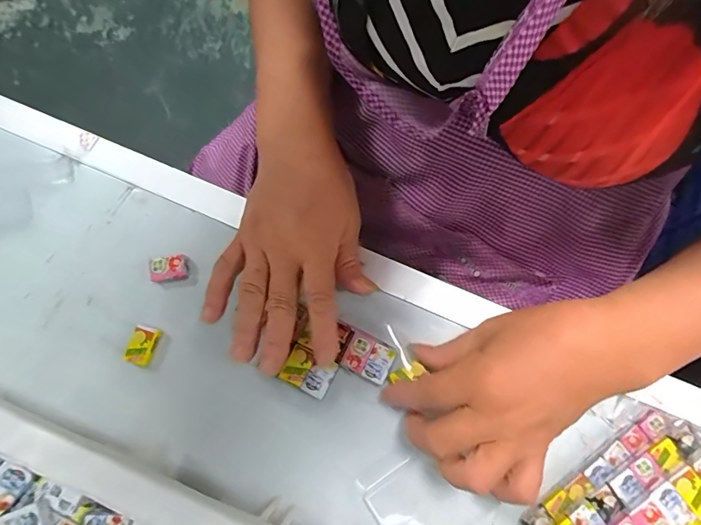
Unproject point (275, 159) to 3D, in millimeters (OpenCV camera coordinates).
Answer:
(-50, -70, 298)

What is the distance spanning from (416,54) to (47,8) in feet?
5.109

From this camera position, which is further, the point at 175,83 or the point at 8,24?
the point at 8,24

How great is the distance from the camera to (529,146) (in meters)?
0.216

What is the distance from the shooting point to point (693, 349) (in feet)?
0.754

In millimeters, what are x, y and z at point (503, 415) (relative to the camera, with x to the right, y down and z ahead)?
(84, 83, 224)

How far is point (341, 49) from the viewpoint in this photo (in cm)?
25.5

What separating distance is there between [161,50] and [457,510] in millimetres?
1390

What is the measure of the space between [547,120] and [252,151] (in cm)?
30.2

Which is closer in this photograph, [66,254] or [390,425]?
[390,425]

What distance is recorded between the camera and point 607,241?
11.94 inches

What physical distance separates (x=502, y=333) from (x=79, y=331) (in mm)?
299

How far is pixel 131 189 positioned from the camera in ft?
1.139

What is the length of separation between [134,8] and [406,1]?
4.494 feet

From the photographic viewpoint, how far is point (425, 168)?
12.38 inches

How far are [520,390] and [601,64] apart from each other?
6.39 inches

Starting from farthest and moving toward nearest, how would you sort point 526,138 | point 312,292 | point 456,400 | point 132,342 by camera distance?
point 132,342 > point 312,292 > point 456,400 > point 526,138

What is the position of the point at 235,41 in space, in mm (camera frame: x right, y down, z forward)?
(-298, -592, 1178)

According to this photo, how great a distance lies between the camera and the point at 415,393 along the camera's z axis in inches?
10.11

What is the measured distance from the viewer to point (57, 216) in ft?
1.141

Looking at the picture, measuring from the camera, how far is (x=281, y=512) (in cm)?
28.0

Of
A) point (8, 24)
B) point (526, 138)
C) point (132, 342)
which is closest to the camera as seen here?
point (526, 138)

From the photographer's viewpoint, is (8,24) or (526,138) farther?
(8,24)
